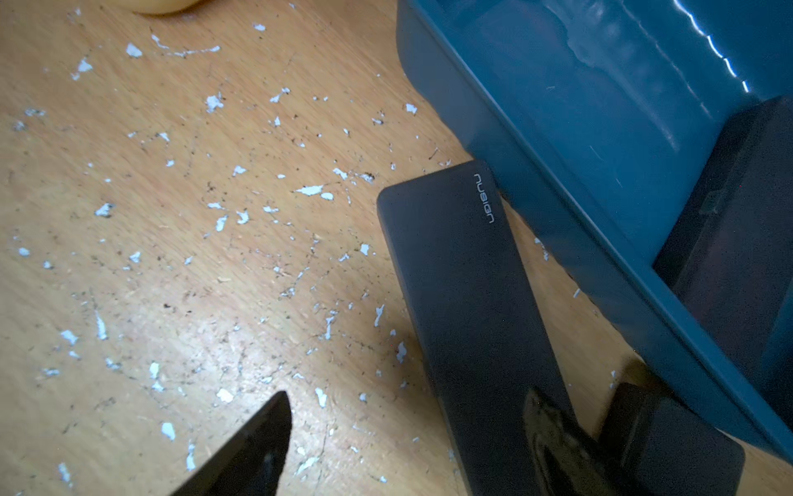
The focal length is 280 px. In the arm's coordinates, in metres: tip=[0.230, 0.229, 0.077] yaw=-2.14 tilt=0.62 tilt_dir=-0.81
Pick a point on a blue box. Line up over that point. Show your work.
Blue box: pixel (462, 120)
Going straight down, the gripper lands at: (389, 356)
Error right in the image ≈ 0.039 m
Error up in the image ≈ 0.127 m
Image right, in the arm's axes = (cos(yaw), sin(yaw)) = (cos(-2.14), sin(-2.14)) = (-0.539, -0.842)
Image up, in the arm's axes = (-sin(yaw), cos(yaw)) = (0.842, -0.539)
Move = error right · image right + error up · image up = 0.039 · (-0.539, -0.842) + 0.127 · (0.842, -0.539) = (0.086, -0.101) m
Goal = tip + move = (0.230, 0.229) + (0.086, -0.101) = (0.316, 0.128) m
Distance to move = √(0.086² + (-0.101)²) = 0.133 m
Already lined up (within 0.02 m)? 0.133 ≥ 0.02, so no
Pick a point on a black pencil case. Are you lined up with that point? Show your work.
Black pencil case: pixel (462, 300)
Going straight down, the gripper lands at: (389, 356)
Error right in the image ≈ 0.039 m
Error up in the image ≈ 0.031 m
Image right, in the arm's axes = (cos(yaw), sin(yaw)) = (cos(-2.14), sin(-2.14)) = (-0.539, -0.842)
Image up, in the arm's axes = (-sin(yaw), cos(yaw)) = (0.842, -0.539)
Move = error right · image right + error up · image up = 0.039 · (-0.539, -0.842) + 0.031 · (0.842, -0.539) = (0.005, -0.050) m
Goal = tip + move = (0.230, 0.229) + (0.005, -0.050) = (0.235, 0.179) m
Distance to move = √(0.005² + (-0.050)²) = 0.050 m
Lined up (within 0.02 m)? 0.050 ≥ 0.02, so no
